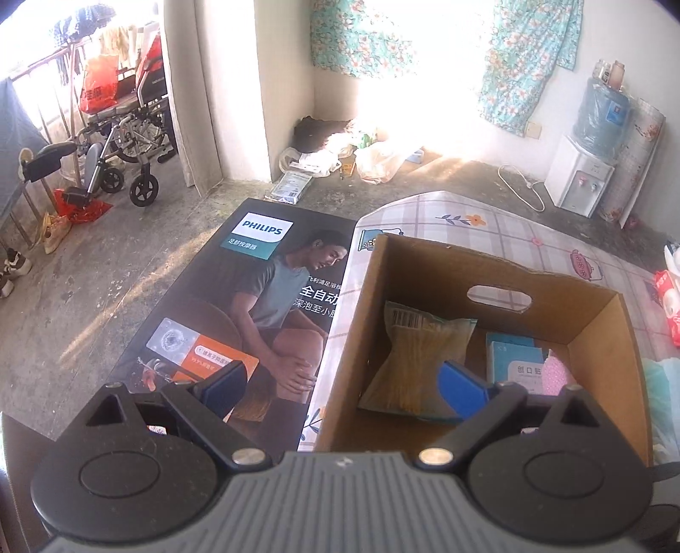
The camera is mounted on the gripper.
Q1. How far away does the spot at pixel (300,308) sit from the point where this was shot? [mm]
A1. approximately 440 millimetres

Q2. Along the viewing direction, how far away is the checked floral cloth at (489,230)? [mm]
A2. approximately 493 millimetres

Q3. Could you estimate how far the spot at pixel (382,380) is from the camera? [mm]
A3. approximately 293 millimetres

